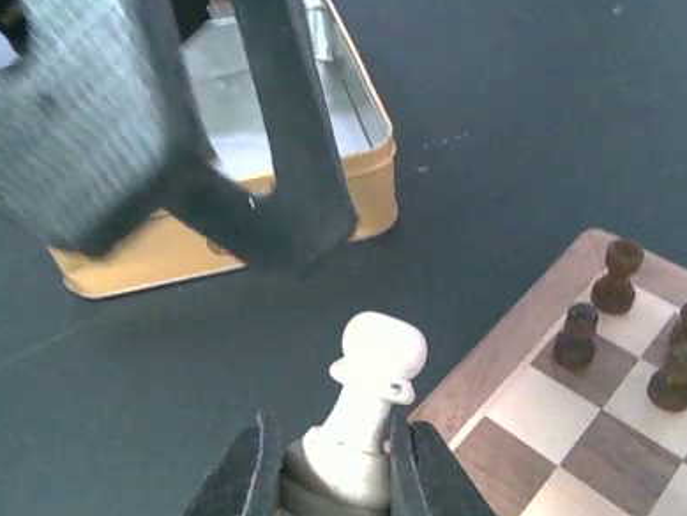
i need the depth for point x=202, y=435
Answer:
roughly 29.6 cm
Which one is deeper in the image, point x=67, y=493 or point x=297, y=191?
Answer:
point x=67, y=493
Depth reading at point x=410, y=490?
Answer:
roughly 7.2 cm
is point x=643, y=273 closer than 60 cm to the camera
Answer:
yes
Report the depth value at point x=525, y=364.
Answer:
roughly 27.8 cm
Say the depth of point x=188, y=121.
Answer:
roughly 5.8 cm
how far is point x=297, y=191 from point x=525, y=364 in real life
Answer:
roughly 19.5 cm
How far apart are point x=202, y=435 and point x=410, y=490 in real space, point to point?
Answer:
roughly 23.9 cm
